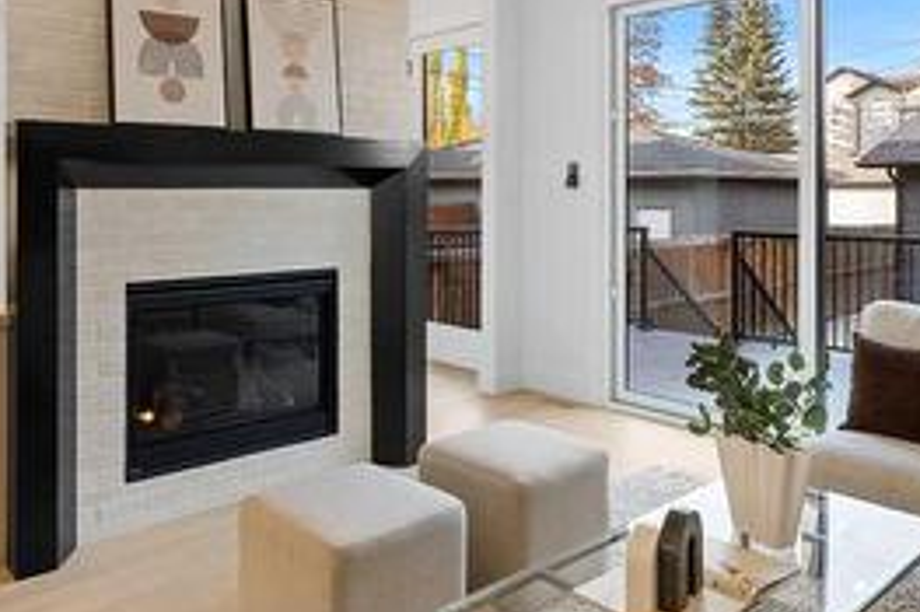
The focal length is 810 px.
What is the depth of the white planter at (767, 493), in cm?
183.0
